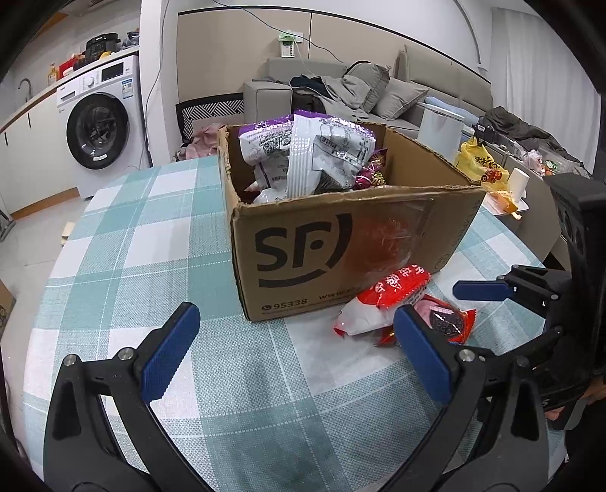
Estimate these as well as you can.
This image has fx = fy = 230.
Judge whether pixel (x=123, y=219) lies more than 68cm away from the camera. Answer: No.
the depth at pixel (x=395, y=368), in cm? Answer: 18.2cm.
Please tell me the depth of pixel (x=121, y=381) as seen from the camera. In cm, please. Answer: 4.8cm.
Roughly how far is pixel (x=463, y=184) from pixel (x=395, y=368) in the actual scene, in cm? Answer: 21.6cm.
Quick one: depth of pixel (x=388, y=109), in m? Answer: 1.990m.
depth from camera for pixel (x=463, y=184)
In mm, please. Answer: 218mm.
